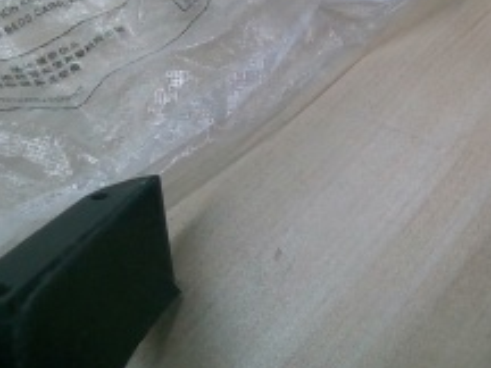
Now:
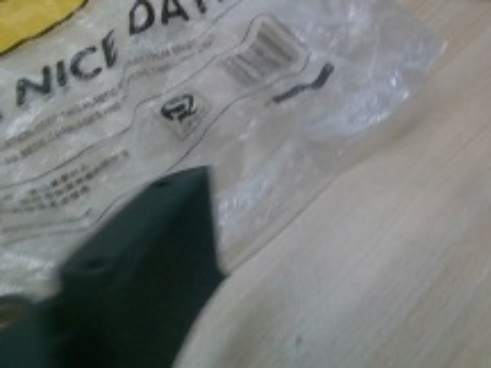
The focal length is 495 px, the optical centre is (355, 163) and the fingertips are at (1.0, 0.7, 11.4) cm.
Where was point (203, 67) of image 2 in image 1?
out of view
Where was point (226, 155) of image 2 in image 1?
[234, 22]
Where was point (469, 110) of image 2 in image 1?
out of view
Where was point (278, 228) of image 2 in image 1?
[298, 106]
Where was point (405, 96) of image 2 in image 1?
out of view
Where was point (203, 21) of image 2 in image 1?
out of view
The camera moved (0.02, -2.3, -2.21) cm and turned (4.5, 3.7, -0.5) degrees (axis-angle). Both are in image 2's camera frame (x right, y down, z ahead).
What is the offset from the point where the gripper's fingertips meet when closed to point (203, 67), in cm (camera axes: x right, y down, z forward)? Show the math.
In image 1: out of view, so can't triangulate
Estimated depth ≈ 16.6 cm
Right of the camera = (x - centre x) × depth / focal length = (203 - 355) × 16.6 / 495 = -5.1 cm
Down from the camera = (y - centre y) × depth / focal length = (67 - 163) × 16.6 / 495 = -3.2 cm
Offset = (right, down, depth) - fingertips = (-5.1, -3.2, 16.6) - (1.0, 0.7, 11.4) = (-6.1, -3.9, 5.2) cm
Between the fingers? no
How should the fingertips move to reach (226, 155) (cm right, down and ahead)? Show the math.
In image 1: (234, 22)
Lens distortion: small
With the camera's turn undone = (234, 22) rotated by (-4.5, -3.7, 0.5) degrees = (203, 60)
Disparity in y = 60 - 155 = -95 px
Pixels from centre = 60 - 163 = -103 px
Depth = (focal length × move down - pixels from centre × move ahead) / disparity = (495 × (-2.3) - (-103) × (-2.21)) / (-95) = (-1138.5 - 227.63) / (-95) = -1366.13 / (-95) = 14.4 cm
Right of the camera = (x - centre x) × depth / focal length = (226 - 355) × 14.4 / 495 = -3.8 cm
Down from the camera = (y - centre y) × depth / focal length = (155 - 163) × 14.4 / 495 = -0.2 cm
Offset = (right, down, depth) - fingertips = (-3.8, -0.2, 14.4) - (1.0, 0.7, 11.4) = (-4.8, -0.9, 3.0) cm
Between the fingers? no
